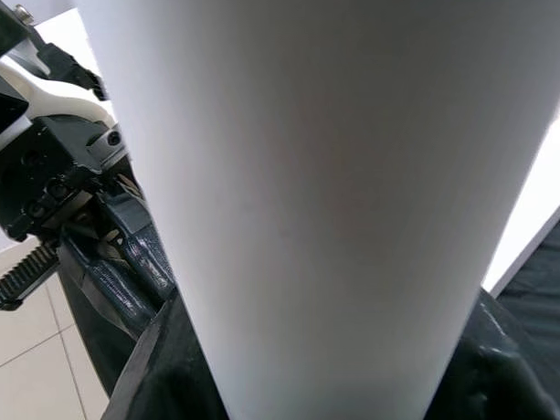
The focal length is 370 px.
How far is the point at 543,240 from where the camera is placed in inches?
9.86

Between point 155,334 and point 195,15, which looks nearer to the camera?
point 195,15

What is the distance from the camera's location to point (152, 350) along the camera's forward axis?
0.061 meters

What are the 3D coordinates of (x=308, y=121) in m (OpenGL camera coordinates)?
(0.003, 0.010, -0.042)

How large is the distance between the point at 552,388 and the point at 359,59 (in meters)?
0.056

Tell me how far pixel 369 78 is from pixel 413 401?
5.2 cm

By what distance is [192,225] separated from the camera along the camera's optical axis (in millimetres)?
52

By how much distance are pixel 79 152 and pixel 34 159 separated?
14mm

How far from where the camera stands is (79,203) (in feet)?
0.426

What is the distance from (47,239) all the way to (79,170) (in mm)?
29

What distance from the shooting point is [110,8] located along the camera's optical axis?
40 millimetres

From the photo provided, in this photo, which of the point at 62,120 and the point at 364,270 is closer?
the point at 364,270

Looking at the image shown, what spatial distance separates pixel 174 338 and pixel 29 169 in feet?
0.325

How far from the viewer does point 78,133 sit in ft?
0.445

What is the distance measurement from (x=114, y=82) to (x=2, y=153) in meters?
0.107

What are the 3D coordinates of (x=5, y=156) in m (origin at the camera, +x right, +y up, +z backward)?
(-0.093, 0.018, -0.124)

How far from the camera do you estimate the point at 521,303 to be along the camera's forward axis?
0.227 meters

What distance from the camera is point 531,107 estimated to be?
0.042 m

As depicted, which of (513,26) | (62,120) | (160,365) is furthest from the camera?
(62,120)

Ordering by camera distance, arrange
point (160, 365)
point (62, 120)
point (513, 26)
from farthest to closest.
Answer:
1. point (62, 120)
2. point (160, 365)
3. point (513, 26)

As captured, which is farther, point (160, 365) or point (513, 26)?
point (160, 365)

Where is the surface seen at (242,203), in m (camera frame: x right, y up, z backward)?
(-0.005, 0.001, -0.048)

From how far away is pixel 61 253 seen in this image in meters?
0.126
